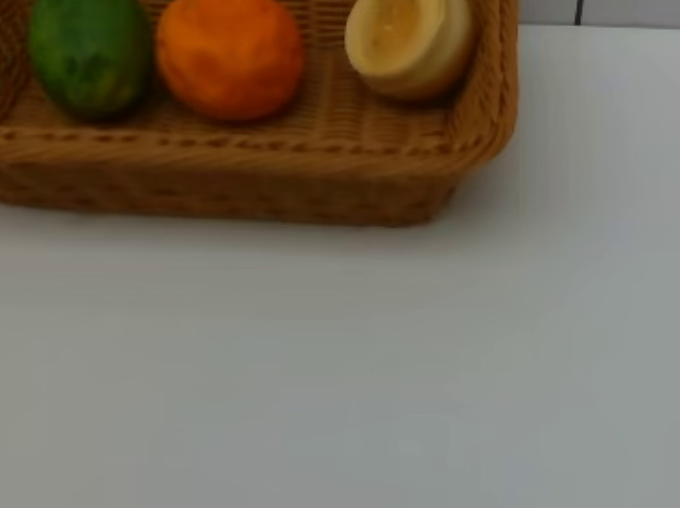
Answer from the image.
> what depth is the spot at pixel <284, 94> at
593 mm.
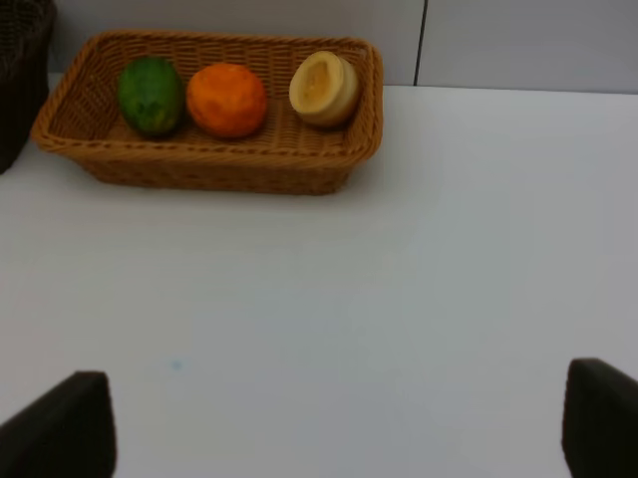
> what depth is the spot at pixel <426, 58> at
655 mm.
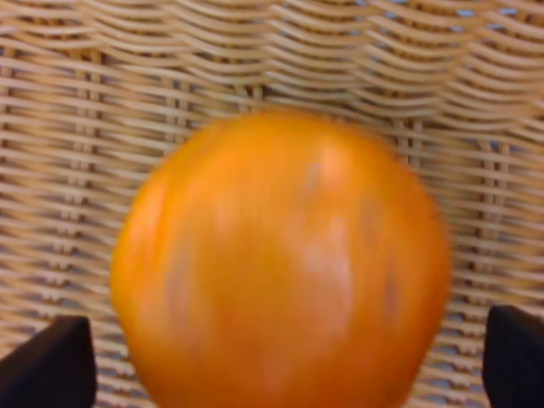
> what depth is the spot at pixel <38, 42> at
151 mm.
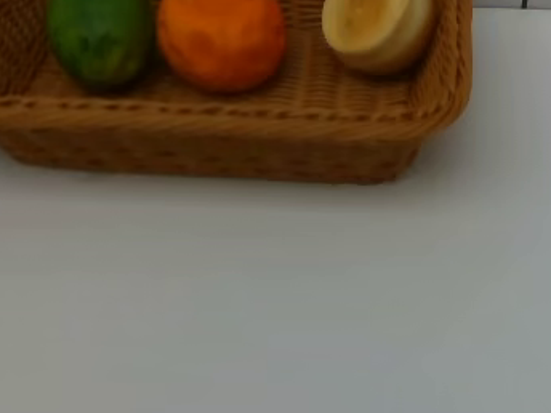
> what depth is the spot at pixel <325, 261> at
519 mm.
